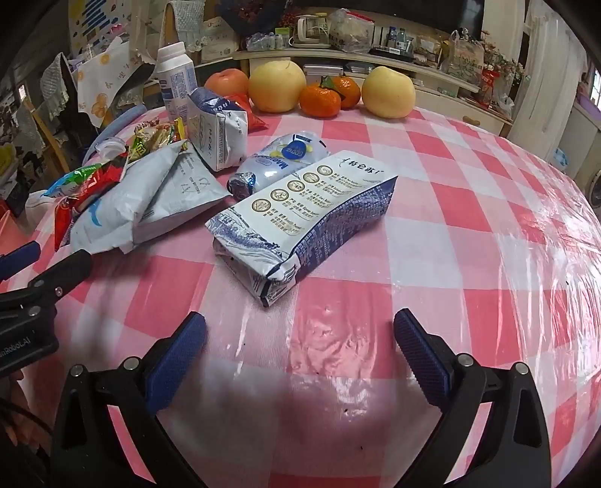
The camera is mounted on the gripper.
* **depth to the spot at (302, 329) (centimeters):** 12
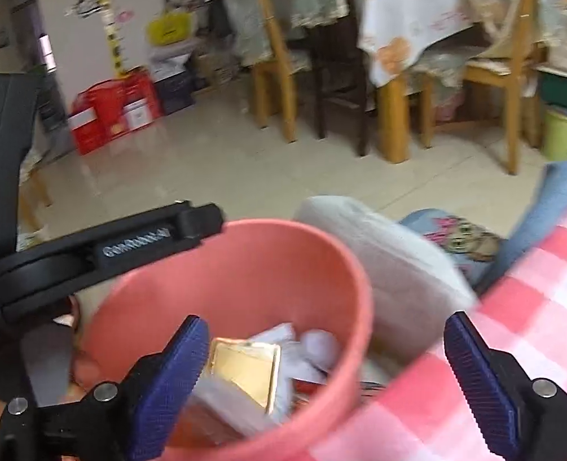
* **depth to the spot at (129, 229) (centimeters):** 13
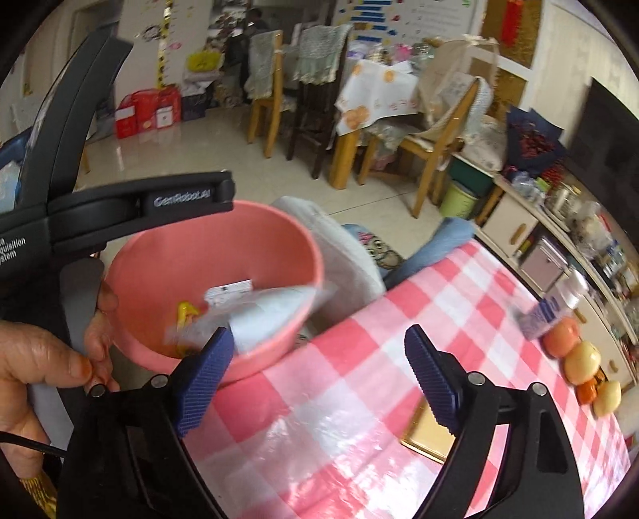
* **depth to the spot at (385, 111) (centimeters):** 107
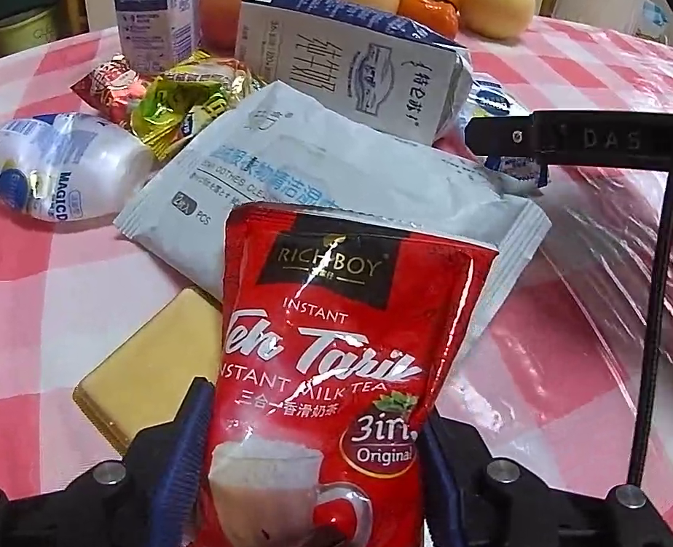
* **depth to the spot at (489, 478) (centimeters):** 8
